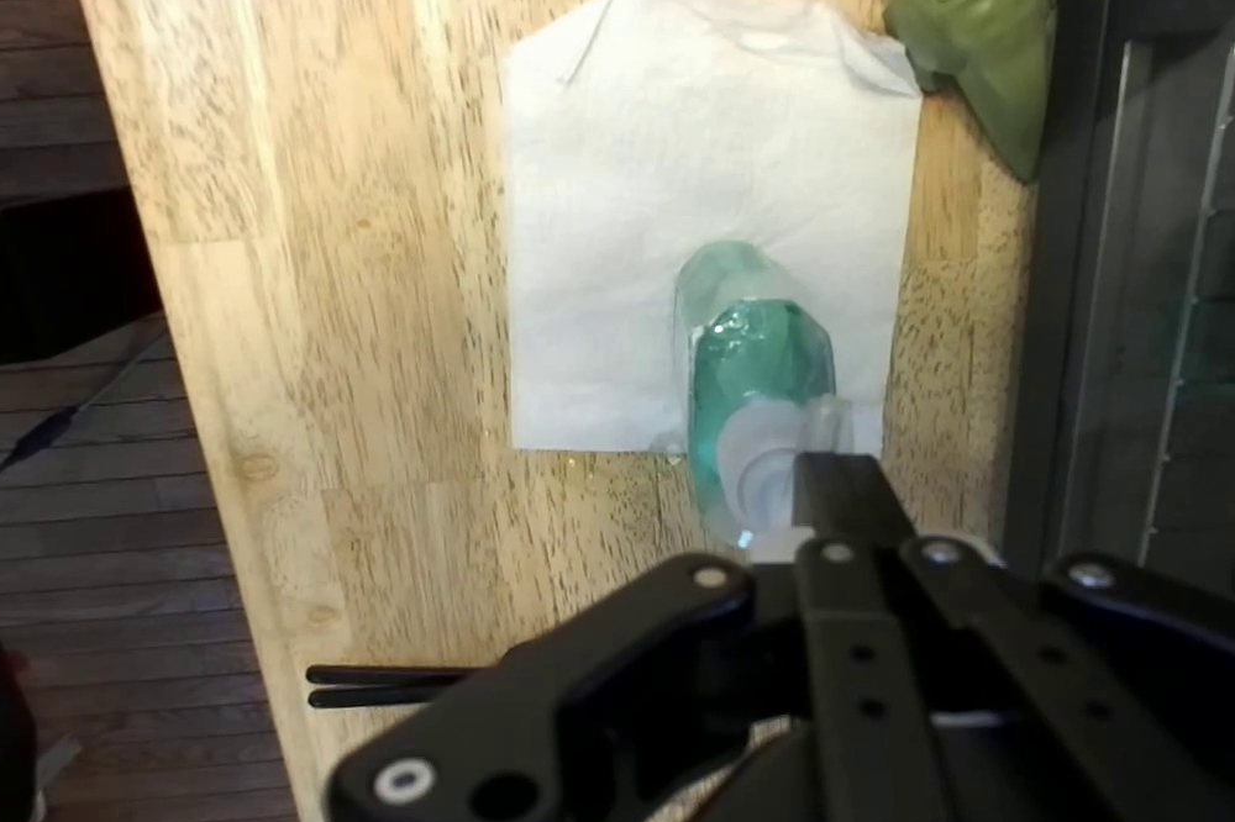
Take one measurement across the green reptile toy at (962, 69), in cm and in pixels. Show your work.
Physical size ≈ 3.9 cm
Opposite edges: (914, 69), (1047, 69)
Size in the image = 1047 − 914 = 133 px
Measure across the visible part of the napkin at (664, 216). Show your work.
Physical size ≈ 14.3 cm
Opposite edges: (507, 215), (907, 220)
Size in the image = √((907 − 507)² + (220 − 215)²) = 400 px
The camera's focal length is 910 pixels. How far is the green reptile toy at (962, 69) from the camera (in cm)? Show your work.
Depth = focal length × physical size ÷ size in the image = 910 × 3.9 ÷ 133 = 26.7 cm
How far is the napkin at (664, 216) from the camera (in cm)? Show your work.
Depth = focal length × physical size ÷ size in the image = 910 × 14.3 ÷ 400 = 32.5 cm
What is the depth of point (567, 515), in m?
0.365
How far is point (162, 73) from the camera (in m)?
0.303
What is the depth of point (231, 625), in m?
1.418
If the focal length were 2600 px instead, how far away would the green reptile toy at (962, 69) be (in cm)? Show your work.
Depth = focal length × physical size ÷ size in the image = 2600 × 3.9 ÷ 133 = 76.2 cm
